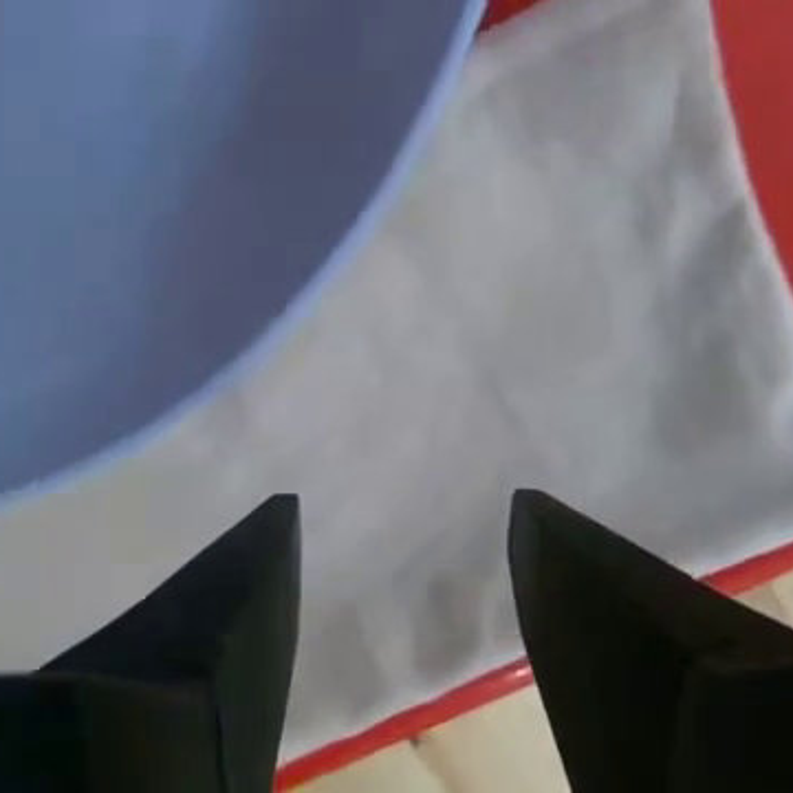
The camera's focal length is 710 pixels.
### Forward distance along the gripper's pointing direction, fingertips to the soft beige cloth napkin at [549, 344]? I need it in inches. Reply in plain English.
The approach depth from the fingertips to the soft beige cloth napkin at [549, 344] is about 2.2 in.

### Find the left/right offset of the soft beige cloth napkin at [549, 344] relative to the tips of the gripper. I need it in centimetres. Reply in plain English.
In the left-right direction, the soft beige cloth napkin at [549, 344] is displaced from the claw by 3.6 cm to the right.

